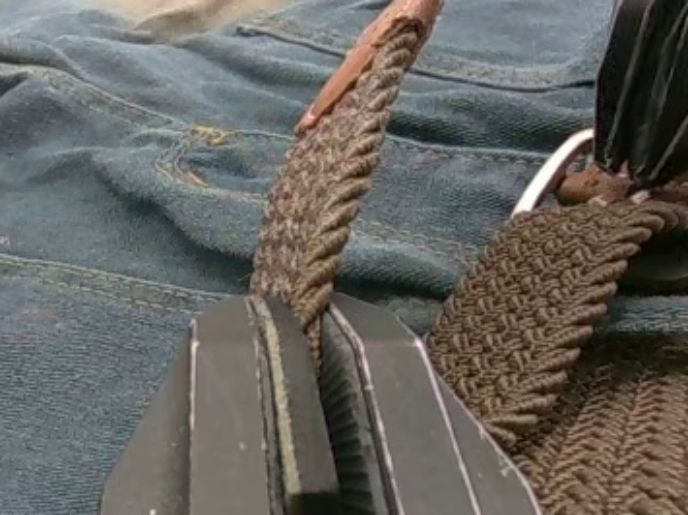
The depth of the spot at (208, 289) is 0.20 meters.
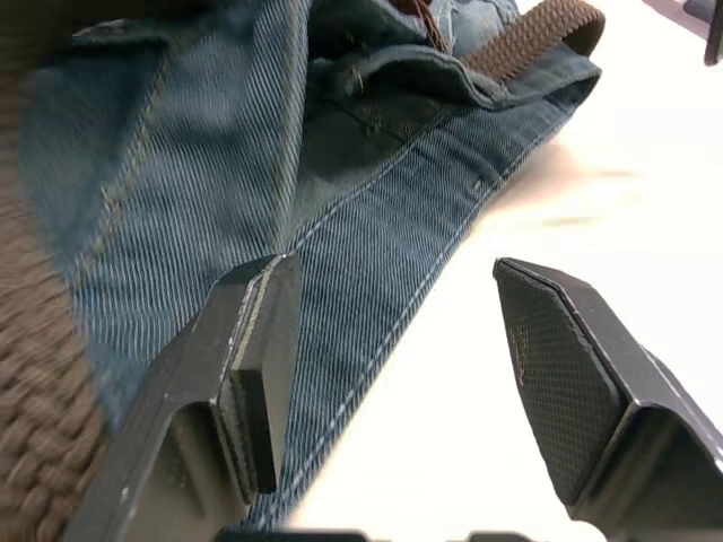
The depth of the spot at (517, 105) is 0.23 meters.
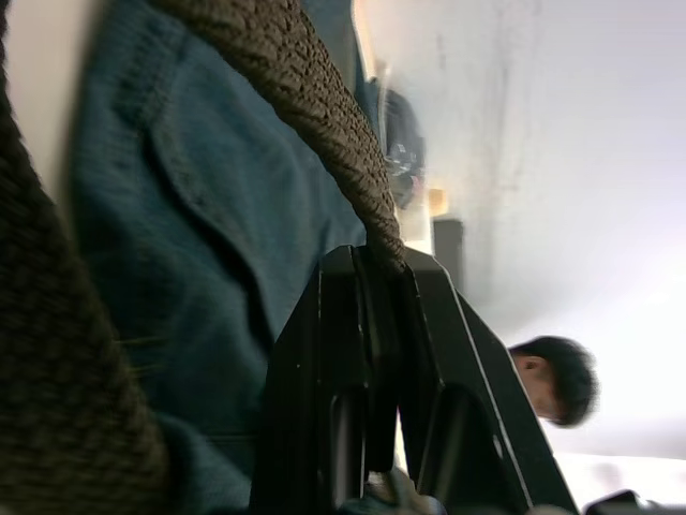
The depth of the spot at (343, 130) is 0.06 meters.
